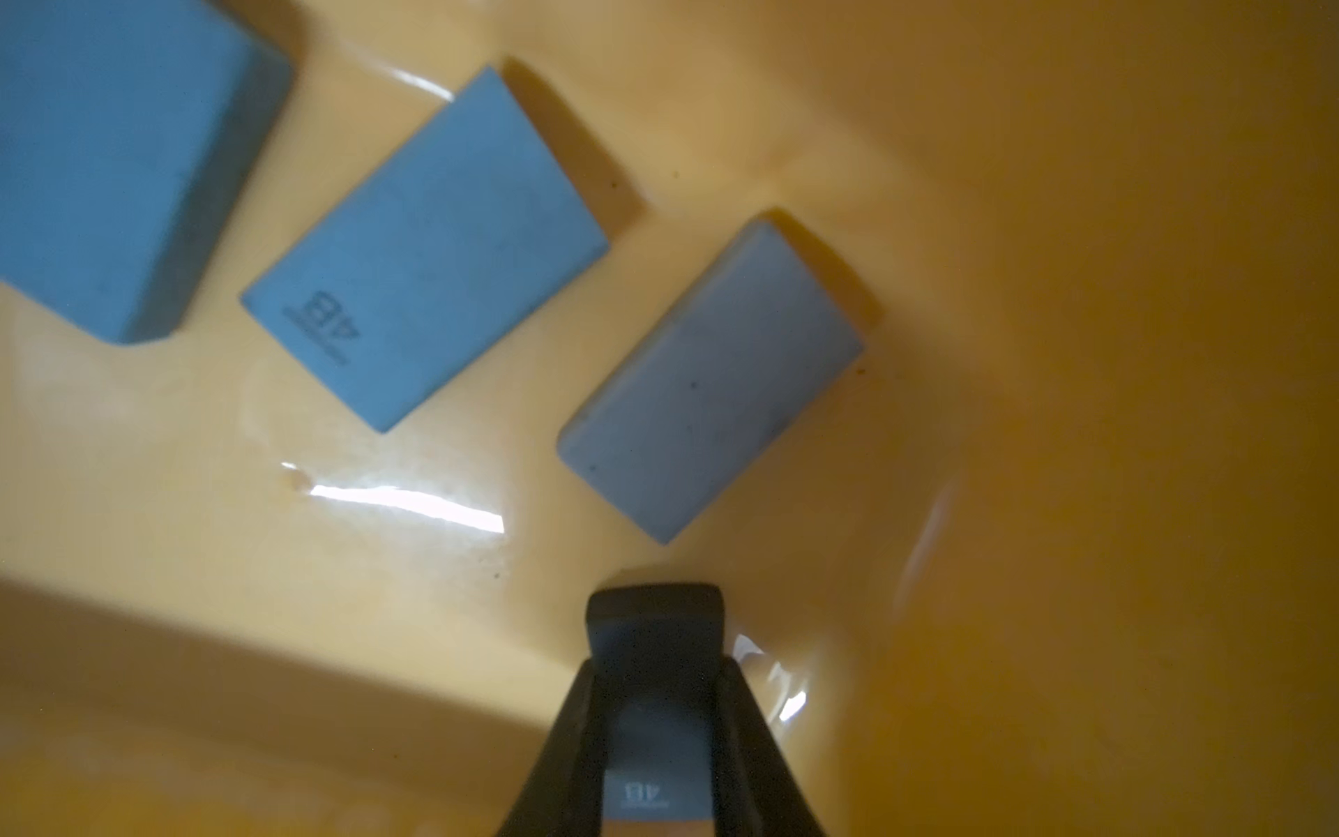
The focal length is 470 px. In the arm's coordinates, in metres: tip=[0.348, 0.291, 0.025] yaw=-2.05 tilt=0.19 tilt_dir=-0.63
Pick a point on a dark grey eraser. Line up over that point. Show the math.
Dark grey eraser: pixel (657, 768)
Where the gripper would land: (662, 685)
Offset right in the picture: about 0.000 m
Offset up in the picture: about -0.010 m
Picture right, in the arm's axes = (cos(yaw), sin(yaw)) = (cos(-2.05), sin(-2.05)) = (-0.461, -0.887)
Picture up, in the arm's axes = (-sin(yaw), cos(yaw)) = (0.887, -0.461)
Move = offset right * picture right + offset up * picture up = 0.000 * (-0.461, -0.887) + (-0.010) * (0.887, -0.461) = (-0.009, 0.005) m
Goal = tip + move = (0.348, 0.291) + (-0.009, 0.005) = (0.339, 0.296) m
Distance to move = sqrt((-0.009)^2 + 0.005^2) = 0.010 m
Lined up already (within 0.02 m)? 0.010 < 0.02, so yes
